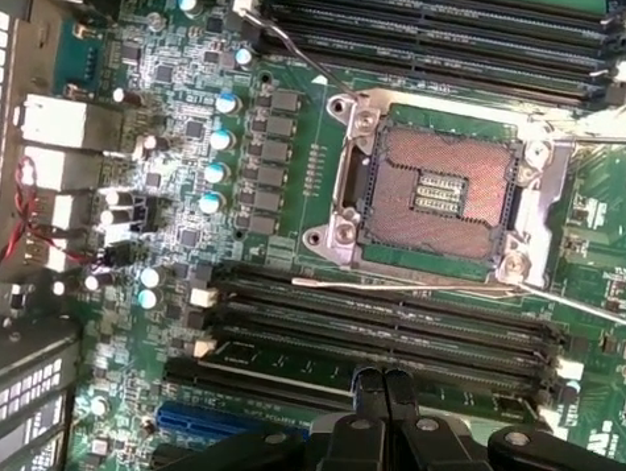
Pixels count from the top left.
Depth to the ram at x=305, y=366, please.
A) 6 cm
B) 3 cm
C) 21 cm
D) 11 cm
Answer: C
Depth to the bare silver-framed processor socket at x=438, y=188, please.
A) 40 cm
B) 21 cm
C) 11 cm
Answer: B
Depth to the surface at x=42, y=152, please.
A) 12 cm
B) 7 cm
C) 20 cm
Answer: C
Depth to the surface at x=50, y=461, please.
A) 24 cm
B) 14 cm
Answer: A
Depth to the surface at x=609, y=201, please.
A) 20 cm
B) 11 cm
C) 68 cm
D) 37 cm
Answer: A
Depth to the surface at x=280, y=168, please.
A) 38 cm
B) 21 cm
Answer: B
I want to know how far the surface at x=385, y=100 is from the camera.
A) 21 cm
B) 45 cm
C) 5 cm
D) 10 cm
Answer: A
